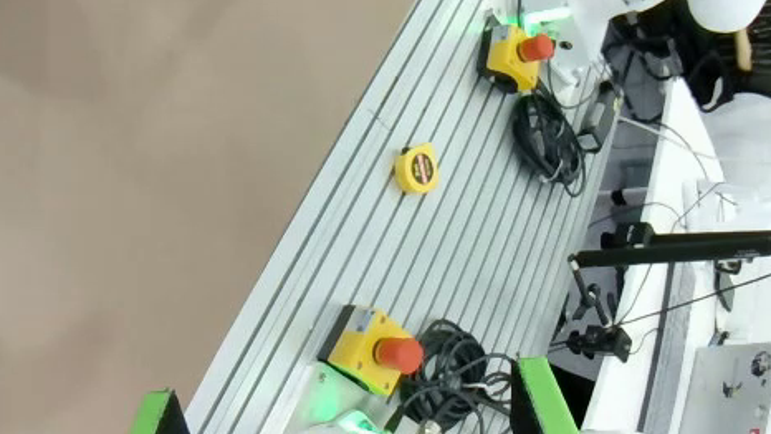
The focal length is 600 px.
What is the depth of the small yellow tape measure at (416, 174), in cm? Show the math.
Physical span ≈ 5.8 cm
Edge pixels: (416, 146), (416, 192)
Span in pixels = 192 - 146 = 46 px
Distance = focal length × physical span / span in pixels = 600 × 5.8 / 46 = 75.7 cm
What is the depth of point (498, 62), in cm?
82.5
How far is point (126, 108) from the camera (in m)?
0.40
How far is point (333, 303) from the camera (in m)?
0.68
